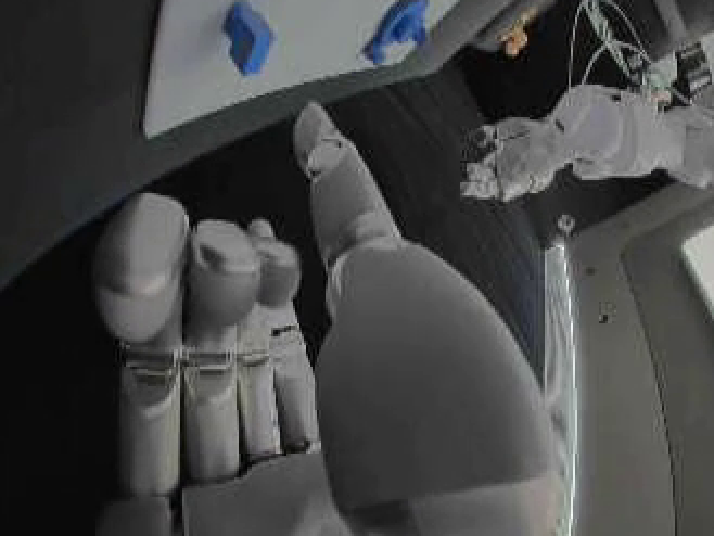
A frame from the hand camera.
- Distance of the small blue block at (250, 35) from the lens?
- ~11.4 cm
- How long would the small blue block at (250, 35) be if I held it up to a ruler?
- ~3.1 cm
